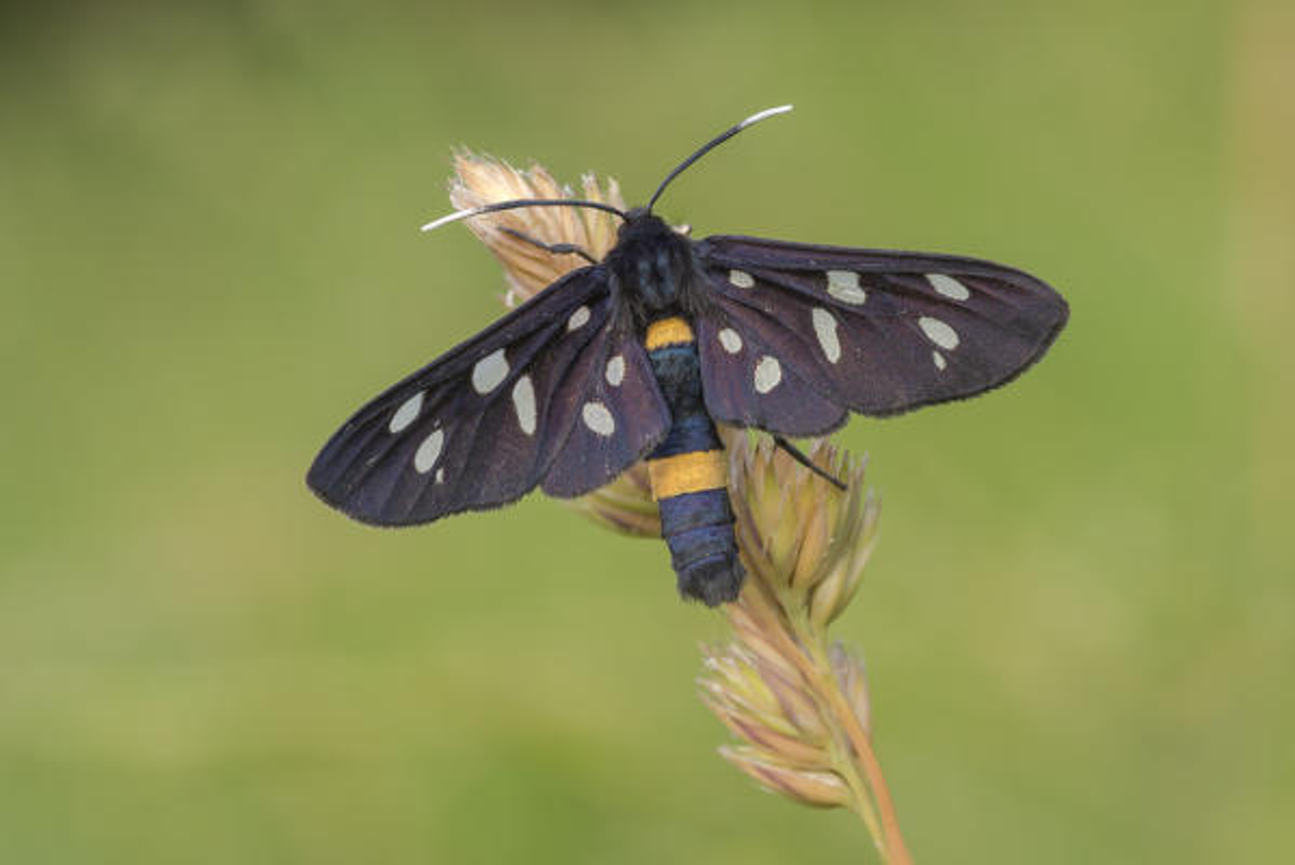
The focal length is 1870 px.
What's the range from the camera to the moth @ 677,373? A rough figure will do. 4 in
